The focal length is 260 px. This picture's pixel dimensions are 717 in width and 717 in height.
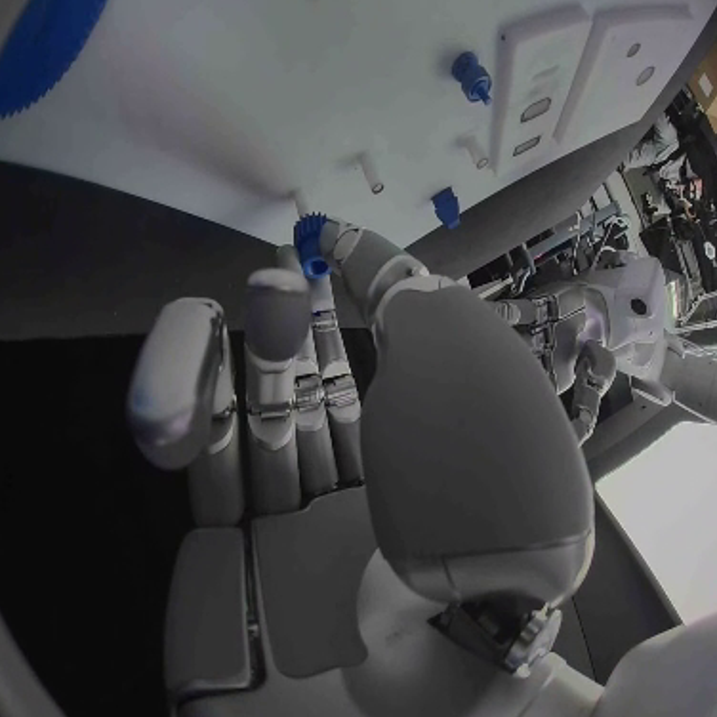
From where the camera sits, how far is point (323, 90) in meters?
0.08

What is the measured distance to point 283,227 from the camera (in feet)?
0.48

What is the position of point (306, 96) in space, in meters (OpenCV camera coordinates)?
(-0.022, -0.080, 0.077)

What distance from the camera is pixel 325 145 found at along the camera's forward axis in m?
0.10

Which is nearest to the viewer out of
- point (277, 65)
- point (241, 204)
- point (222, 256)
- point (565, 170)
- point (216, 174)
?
point (277, 65)

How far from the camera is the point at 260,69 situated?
6.1cm

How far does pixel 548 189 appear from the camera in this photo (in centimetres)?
26.0

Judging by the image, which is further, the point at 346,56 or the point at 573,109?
the point at 573,109

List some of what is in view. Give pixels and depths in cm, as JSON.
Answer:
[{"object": "board", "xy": [370, 48], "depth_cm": 6.6}]

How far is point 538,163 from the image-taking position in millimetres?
178

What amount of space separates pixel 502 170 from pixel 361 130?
13.5 centimetres

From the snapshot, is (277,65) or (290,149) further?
(290,149)

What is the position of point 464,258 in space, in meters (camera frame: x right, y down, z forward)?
(0.183, -0.138, 0.406)

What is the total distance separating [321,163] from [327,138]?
1.4cm

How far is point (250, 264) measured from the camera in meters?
0.17

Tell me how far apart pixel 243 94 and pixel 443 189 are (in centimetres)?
16.0

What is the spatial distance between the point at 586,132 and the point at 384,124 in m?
0.21

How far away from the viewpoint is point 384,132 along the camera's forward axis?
0.357 feet
